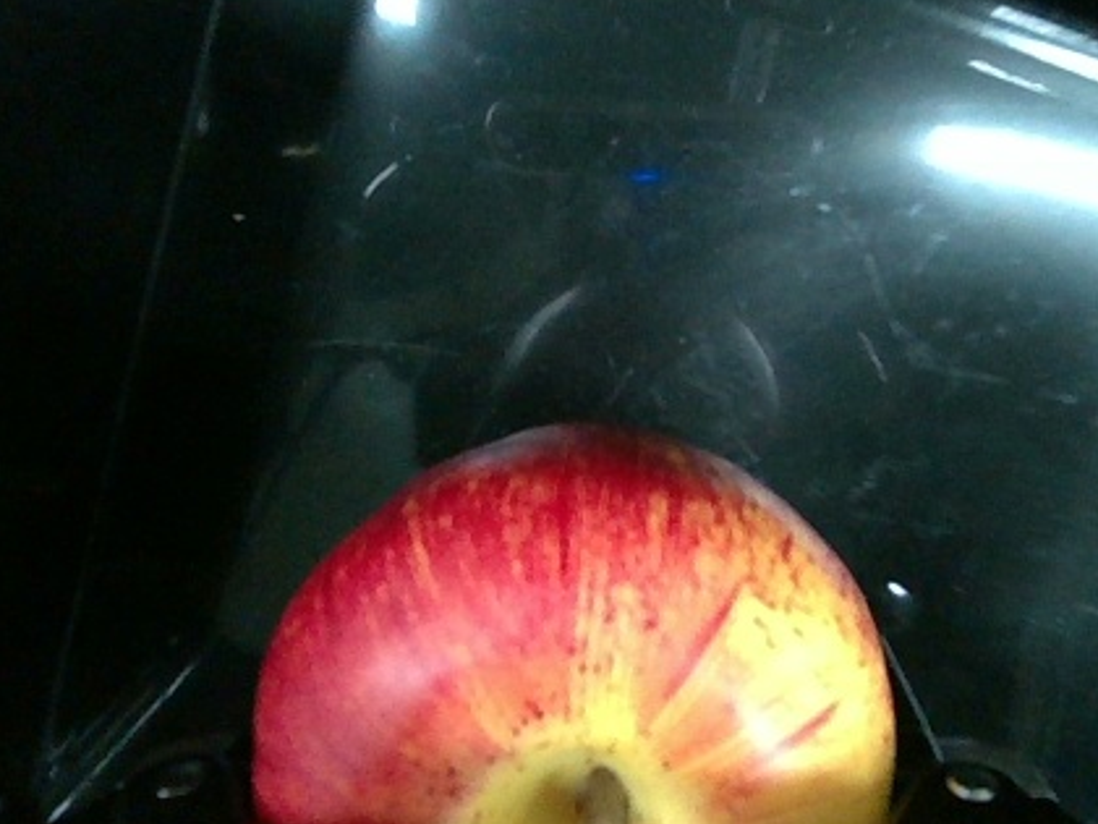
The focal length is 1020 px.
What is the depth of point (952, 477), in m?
0.188
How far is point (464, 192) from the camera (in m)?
0.180
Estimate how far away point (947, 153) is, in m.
0.177
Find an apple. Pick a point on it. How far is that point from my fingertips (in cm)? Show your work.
Where the fingertips would meet: pixel (603, 705), depth ~ 16.4 cm
Apple: pixel (576, 718), depth ~ 9.7 cm
Forward = object depth - fingertip depth = 9.7 - 16.4 = -6.7 cm
Right of the fingertips ~ 0.2 cm
Down from the fingertips ~ -2.4 cm
Total distance = sqrt(forward**2 + right**2 + down**2) = sqrt((-6.7)**2 + 0.2**2 + (-2.4)**2) = 7.1 cm
